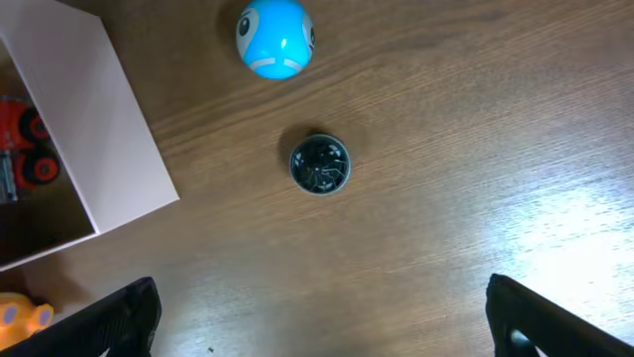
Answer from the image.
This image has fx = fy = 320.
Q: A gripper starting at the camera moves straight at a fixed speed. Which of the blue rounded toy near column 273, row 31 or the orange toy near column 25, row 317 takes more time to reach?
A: the orange toy
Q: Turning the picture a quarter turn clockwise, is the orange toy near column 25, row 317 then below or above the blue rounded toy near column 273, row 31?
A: above
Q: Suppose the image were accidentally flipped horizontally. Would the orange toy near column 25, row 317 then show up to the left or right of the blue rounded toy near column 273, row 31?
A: right
